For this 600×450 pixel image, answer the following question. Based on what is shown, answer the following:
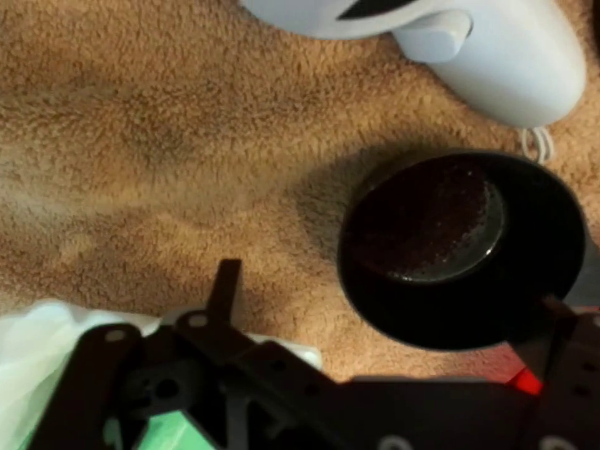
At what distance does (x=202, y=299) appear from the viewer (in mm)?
213

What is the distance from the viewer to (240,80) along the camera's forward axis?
178mm

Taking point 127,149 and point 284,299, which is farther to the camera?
point 284,299

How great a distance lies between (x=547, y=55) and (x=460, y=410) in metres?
0.121

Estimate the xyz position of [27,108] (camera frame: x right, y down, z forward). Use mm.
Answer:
(-99, -42, 162)

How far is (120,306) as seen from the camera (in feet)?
0.685

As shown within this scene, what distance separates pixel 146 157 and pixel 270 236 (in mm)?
64

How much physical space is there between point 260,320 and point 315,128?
96 mm

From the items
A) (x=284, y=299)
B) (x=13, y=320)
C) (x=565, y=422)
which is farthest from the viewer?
(x=284, y=299)

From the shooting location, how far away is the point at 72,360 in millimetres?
96

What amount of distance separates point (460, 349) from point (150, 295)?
0.135m

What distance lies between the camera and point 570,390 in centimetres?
8.6

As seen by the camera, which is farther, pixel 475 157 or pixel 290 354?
pixel 475 157

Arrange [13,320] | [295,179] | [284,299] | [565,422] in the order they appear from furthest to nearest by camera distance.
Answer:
[284,299] → [295,179] → [13,320] → [565,422]

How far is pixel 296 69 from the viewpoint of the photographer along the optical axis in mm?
178

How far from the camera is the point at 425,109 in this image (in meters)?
0.182

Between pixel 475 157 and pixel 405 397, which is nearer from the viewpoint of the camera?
pixel 405 397

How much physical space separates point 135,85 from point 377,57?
9.4 cm

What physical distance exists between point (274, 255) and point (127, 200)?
0.068 m

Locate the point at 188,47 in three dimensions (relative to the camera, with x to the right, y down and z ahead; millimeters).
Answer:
(-43, -68, 173)

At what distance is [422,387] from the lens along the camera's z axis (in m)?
0.095

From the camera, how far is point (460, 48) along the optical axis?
0.152m

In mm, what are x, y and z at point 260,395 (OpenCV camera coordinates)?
(-7, 32, 85)
